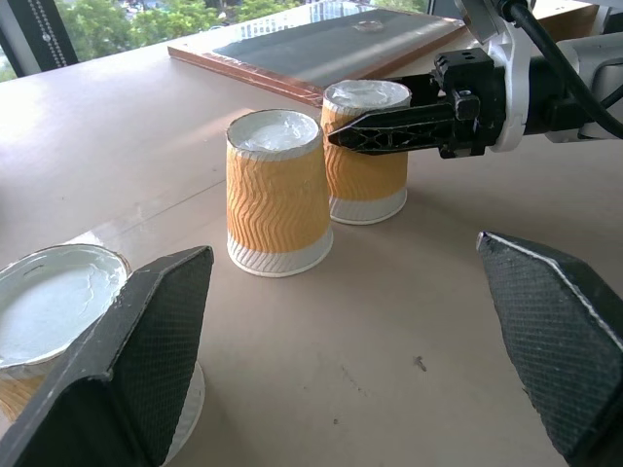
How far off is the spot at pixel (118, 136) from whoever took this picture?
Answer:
0.399 metres, roughly.
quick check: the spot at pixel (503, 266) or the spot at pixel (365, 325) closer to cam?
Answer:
The spot at pixel (503, 266) is closer.
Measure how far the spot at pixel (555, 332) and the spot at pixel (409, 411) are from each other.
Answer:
It's about 0.129 metres.
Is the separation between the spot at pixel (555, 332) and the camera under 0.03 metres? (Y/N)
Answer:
N
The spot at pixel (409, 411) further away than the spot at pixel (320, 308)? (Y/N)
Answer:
N
